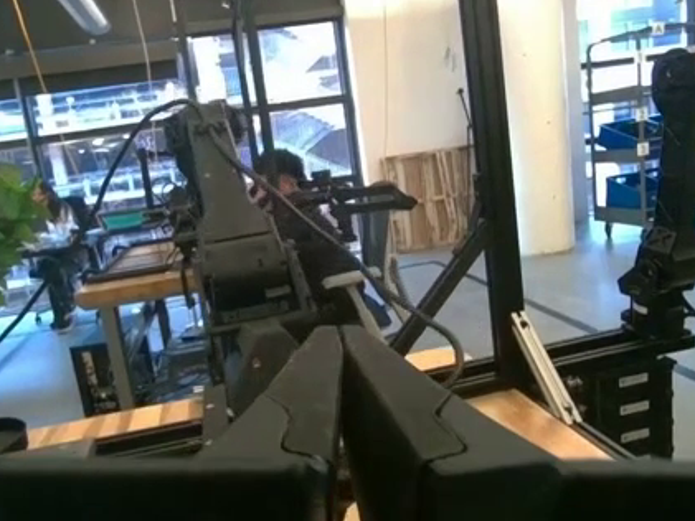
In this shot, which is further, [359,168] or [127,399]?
[359,168]

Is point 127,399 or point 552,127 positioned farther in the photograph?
point 552,127

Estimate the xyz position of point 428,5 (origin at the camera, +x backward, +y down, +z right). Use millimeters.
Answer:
(-4517, -2134, 668)

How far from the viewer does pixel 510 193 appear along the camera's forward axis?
69.9 centimetres

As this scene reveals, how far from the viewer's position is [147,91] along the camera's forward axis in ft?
12.81

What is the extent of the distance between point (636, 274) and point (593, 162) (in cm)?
402.3

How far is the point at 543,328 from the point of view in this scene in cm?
312.1

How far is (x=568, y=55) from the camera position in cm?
436.6

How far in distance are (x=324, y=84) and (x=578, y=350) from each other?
414.8 cm

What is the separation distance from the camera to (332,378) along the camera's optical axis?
8.1 centimetres

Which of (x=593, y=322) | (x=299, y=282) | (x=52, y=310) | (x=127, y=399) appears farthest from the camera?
(x=52, y=310)

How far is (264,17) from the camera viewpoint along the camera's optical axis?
14.246 feet

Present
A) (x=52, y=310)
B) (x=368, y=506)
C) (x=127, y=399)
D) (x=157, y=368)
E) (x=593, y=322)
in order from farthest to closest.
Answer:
(x=52, y=310), (x=593, y=322), (x=157, y=368), (x=127, y=399), (x=368, y=506)

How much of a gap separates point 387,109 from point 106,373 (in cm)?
328.6

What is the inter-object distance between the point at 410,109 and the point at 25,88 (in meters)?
3.08

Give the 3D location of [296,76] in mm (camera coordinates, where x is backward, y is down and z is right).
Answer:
(-4520, -1568, -442)

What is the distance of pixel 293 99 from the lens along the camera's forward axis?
4.55 m

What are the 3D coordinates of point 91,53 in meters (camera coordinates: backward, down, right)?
(-3.797, -1.547, -1.908)

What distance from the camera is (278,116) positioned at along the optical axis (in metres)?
4.54

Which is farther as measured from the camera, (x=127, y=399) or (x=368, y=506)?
(x=127, y=399)

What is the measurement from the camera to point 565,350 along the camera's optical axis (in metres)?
0.80

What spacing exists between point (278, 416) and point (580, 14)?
5203 mm

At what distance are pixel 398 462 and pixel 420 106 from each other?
15.920 ft
